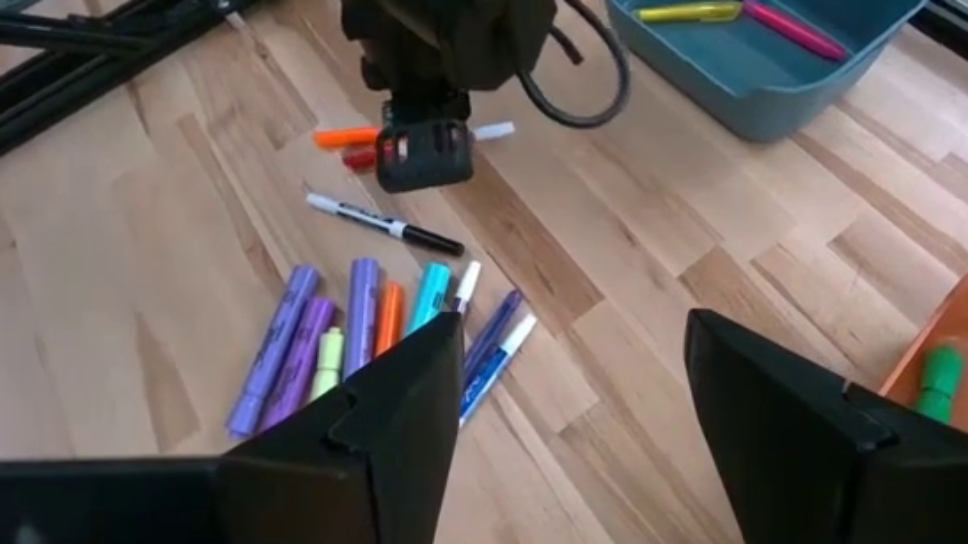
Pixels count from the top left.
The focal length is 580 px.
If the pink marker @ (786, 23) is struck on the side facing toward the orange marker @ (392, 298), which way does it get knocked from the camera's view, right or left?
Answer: right
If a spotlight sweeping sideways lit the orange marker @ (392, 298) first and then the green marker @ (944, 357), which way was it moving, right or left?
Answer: right
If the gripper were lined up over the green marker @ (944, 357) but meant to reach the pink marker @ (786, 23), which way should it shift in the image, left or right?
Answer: left
